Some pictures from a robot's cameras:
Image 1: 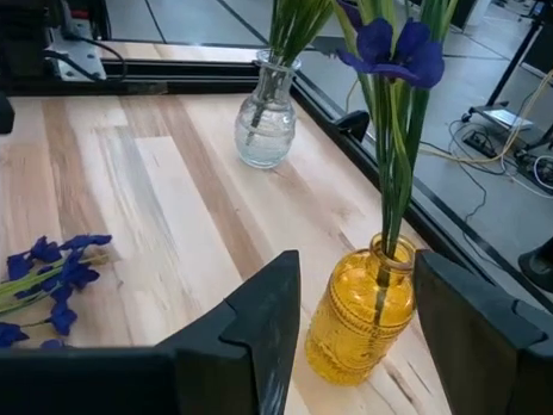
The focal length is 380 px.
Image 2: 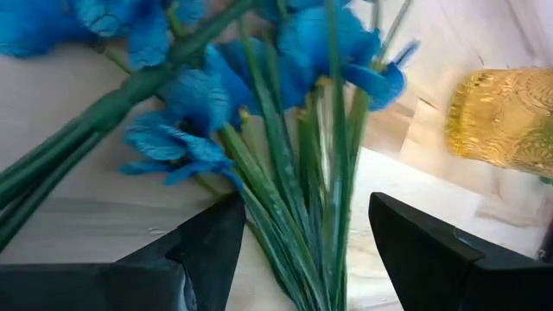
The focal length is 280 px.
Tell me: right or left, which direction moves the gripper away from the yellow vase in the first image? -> left
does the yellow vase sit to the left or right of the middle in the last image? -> right
